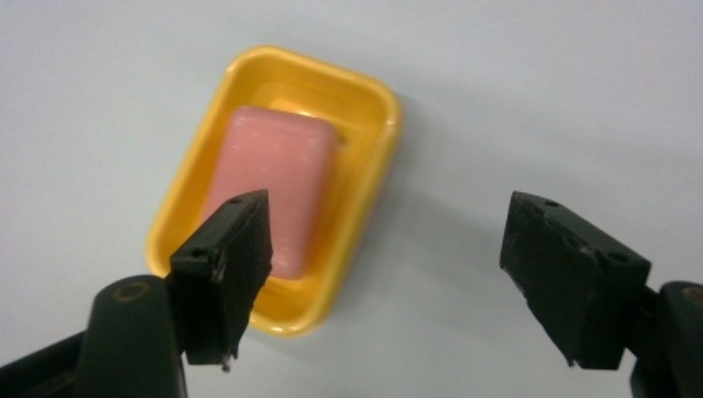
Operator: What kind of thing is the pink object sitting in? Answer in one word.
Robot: Tray
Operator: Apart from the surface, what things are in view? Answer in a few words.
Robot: Pink soap-like block, yellow tray, black gripper jaws
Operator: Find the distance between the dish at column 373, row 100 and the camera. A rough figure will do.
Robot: 18 cm.
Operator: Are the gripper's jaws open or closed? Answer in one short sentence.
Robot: The gripper's jaws are open.
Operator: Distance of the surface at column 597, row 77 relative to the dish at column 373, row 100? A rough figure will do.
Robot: 14 cm.
